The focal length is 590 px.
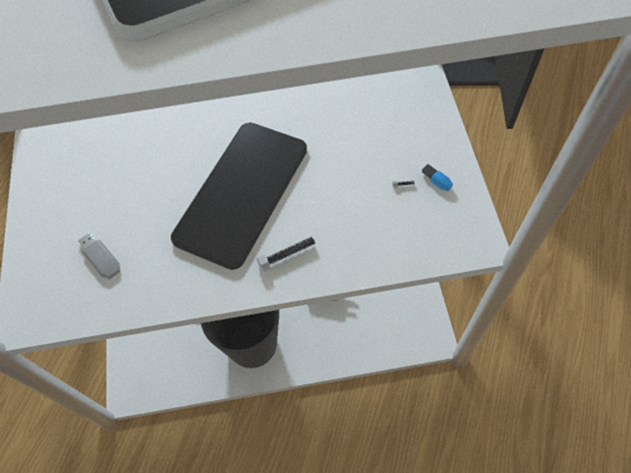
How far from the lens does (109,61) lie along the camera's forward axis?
261 millimetres

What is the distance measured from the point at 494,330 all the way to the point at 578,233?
0.19 m

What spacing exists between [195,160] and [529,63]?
386 millimetres

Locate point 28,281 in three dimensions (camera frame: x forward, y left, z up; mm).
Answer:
(495, 241, -38)

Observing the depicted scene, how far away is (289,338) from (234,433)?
0.417 ft

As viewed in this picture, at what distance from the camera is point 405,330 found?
72.6 cm

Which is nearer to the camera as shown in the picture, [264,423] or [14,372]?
[14,372]

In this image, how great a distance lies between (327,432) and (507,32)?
0.53m

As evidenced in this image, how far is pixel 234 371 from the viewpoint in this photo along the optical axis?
27.94 inches

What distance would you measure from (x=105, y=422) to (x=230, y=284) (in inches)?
11.81

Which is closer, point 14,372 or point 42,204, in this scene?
point 14,372

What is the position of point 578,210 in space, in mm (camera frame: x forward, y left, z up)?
(811, -361, 36)

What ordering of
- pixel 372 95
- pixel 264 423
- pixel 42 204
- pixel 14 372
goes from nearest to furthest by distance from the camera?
pixel 14 372
pixel 42 204
pixel 372 95
pixel 264 423

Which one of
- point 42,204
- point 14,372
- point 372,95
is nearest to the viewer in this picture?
point 14,372

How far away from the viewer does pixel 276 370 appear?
0.71m

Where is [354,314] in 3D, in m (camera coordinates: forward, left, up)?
(0.738, -0.049, -0.098)

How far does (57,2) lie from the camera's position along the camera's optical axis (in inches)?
11.05

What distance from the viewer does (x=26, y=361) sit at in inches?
19.58

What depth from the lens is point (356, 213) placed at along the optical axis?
0.51m

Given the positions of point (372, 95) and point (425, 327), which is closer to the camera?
point (372, 95)

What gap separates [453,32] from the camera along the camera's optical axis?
261mm

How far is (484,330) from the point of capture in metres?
0.60

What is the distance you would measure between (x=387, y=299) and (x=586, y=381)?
9.90 inches
